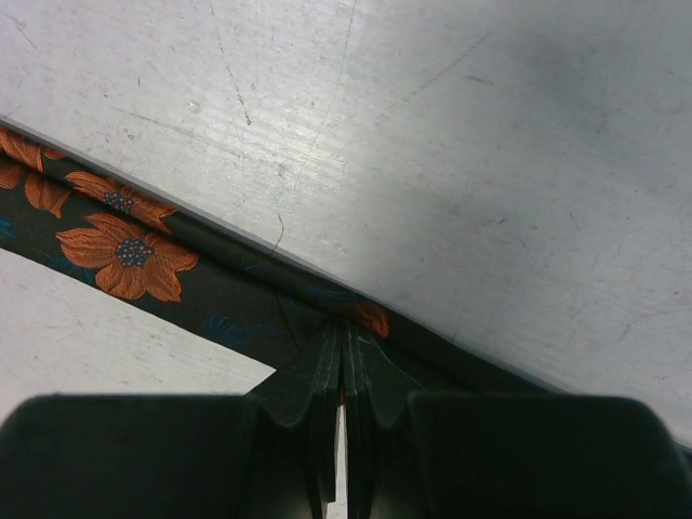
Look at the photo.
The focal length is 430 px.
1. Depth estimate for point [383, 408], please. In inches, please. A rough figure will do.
roughly 3 inches
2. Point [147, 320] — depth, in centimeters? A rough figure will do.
roughly 17 centimeters
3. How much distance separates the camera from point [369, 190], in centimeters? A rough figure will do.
roughly 13 centimeters
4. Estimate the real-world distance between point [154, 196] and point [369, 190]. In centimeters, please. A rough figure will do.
roughly 7 centimeters
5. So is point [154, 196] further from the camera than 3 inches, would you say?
yes
